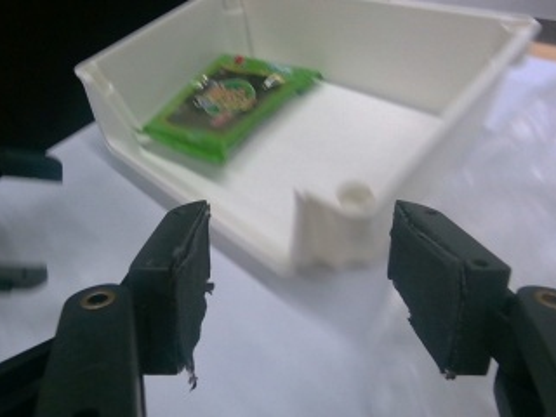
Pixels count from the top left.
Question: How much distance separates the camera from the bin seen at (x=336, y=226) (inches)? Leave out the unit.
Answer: 7

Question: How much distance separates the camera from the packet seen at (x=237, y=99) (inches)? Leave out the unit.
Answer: 14

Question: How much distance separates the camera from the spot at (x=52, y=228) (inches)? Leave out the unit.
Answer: 12

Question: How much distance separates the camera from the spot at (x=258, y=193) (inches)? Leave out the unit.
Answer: 12

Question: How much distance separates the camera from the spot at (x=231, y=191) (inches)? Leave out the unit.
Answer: 12

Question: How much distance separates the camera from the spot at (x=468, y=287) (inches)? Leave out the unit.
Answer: 3

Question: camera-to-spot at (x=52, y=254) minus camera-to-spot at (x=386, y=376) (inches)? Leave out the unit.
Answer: 4

